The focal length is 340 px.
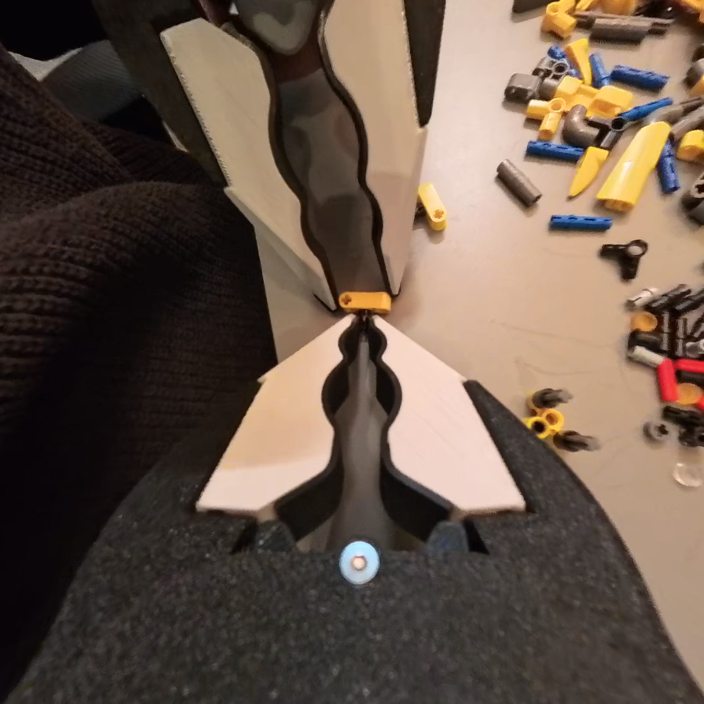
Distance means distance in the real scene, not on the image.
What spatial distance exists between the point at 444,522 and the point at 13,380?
0.13m

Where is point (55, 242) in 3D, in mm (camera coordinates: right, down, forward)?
(-105, -39, 126)

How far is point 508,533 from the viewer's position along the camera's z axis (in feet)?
0.19

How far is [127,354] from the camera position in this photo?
14.8cm

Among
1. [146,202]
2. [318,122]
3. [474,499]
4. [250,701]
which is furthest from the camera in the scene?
[318,122]

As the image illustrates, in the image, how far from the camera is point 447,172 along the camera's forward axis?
16.4 centimetres

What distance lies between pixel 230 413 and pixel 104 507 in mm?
95

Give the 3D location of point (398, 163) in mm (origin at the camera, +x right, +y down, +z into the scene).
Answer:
(17, -65, 115)

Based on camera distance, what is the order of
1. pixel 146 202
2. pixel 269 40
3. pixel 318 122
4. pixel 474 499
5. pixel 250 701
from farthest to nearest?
pixel 318 122 → pixel 146 202 → pixel 269 40 → pixel 474 499 → pixel 250 701

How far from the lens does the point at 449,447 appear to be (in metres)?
0.07

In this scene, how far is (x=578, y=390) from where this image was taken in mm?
132

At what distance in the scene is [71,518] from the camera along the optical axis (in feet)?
0.43

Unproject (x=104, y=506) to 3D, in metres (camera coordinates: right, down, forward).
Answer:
(-0.096, 0.060, 0.138)

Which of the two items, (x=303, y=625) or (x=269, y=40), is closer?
(x=303, y=625)

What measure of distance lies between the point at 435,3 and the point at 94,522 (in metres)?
0.21

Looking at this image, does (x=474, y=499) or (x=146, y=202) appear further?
(x=146, y=202)

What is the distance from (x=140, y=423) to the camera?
147mm

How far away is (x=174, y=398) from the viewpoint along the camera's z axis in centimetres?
15.6

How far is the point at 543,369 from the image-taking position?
0.448 ft

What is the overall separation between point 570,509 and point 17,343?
0.15 metres

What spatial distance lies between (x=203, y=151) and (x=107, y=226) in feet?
0.20

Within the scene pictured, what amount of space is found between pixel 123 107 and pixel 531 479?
0.39m

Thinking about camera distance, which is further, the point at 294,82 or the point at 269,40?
the point at 294,82
